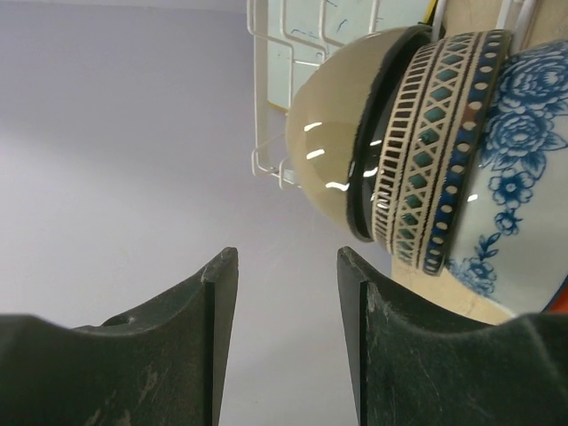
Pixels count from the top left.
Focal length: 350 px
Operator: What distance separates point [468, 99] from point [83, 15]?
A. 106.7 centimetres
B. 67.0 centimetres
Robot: B
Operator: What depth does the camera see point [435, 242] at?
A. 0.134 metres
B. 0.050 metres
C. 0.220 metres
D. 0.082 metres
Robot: A
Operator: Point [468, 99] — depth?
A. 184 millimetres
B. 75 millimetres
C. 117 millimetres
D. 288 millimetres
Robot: C
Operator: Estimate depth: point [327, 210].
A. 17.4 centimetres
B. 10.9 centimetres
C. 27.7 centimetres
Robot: A
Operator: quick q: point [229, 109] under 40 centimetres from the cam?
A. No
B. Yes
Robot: A
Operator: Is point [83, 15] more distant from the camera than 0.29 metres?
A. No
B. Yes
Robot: B
